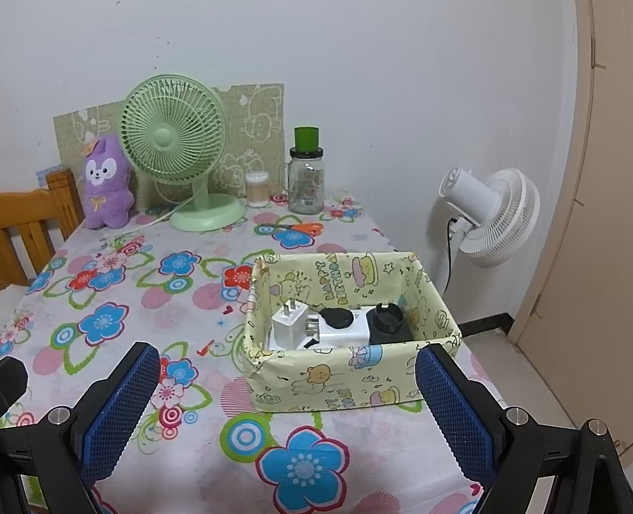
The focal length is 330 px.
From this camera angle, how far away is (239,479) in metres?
0.24

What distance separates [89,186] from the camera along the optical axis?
0.61 metres

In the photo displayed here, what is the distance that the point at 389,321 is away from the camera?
365 mm

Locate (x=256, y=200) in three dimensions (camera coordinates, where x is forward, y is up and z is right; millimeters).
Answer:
(749, 133, -140)

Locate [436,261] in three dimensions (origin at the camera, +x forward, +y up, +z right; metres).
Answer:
(1.065, -0.015, 0.411)

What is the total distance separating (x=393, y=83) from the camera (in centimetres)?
73.8

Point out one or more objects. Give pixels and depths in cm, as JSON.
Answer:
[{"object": "white floor fan", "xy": [492, 216], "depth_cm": 75.8}, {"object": "yellow cartoon-paper box", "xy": [343, 386], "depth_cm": 27.8}, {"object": "white plug charger", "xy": [291, 322], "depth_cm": 35.4}, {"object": "floral-cloth table", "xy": [119, 263], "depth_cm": 53.2}]

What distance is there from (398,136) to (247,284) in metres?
0.59

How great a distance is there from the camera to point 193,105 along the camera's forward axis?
1.583 feet

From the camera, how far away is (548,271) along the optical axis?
3.579ft

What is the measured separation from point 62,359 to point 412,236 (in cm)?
94.3

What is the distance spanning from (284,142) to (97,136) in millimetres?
475

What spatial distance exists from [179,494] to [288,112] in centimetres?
75.9

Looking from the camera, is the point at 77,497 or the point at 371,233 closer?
the point at 77,497

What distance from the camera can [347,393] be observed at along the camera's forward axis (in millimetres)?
286

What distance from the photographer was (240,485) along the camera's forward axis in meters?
0.23

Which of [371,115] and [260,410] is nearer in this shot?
[260,410]

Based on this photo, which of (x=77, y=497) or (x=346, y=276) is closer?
(x=77, y=497)
